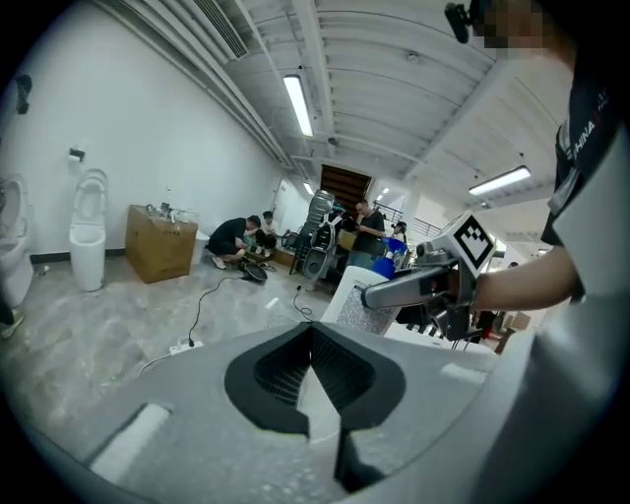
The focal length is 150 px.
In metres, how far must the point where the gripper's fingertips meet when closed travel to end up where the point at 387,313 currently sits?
0.097

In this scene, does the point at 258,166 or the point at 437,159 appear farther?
the point at 258,166

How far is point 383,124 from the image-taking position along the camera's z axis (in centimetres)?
180.9

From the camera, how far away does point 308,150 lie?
3.110m

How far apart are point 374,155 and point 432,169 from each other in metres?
1.238

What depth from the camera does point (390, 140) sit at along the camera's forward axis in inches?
82.56

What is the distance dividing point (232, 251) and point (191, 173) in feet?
4.694

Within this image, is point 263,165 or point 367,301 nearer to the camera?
point 367,301

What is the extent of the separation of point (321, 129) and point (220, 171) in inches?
81.45

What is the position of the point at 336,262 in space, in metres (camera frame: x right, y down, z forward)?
(0.527, 0.302, 3.467)

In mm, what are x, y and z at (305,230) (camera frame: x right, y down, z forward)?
(-199, -459, 3603)

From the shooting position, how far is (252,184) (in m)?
3.364

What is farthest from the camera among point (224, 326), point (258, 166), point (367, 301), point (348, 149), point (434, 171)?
point (258, 166)

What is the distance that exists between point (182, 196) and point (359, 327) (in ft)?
9.151

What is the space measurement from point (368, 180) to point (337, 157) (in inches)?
40.36

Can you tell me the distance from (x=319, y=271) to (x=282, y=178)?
374.3cm

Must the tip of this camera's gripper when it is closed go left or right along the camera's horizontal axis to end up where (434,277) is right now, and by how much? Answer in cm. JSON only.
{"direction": "right", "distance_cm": 13.1}

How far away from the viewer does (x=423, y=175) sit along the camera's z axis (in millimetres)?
2609

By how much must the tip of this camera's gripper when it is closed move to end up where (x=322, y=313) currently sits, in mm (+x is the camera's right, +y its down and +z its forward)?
(104, 783, 1739)

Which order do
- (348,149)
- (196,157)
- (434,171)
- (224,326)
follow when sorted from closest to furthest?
(224,326) < (196,157) < (434,171) < (348,149)

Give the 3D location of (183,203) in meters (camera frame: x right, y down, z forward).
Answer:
(-2.046, -0.730, 1.844)

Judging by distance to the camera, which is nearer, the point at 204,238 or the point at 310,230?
the point at 204,238

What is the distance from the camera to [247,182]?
10.361 feet

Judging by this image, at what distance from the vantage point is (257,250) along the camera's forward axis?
3.344 meters

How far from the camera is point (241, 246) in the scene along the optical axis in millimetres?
2057

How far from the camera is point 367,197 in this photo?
3.756m

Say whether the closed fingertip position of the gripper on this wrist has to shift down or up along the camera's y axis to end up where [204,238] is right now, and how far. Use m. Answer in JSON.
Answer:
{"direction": "up", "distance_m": 0.209}
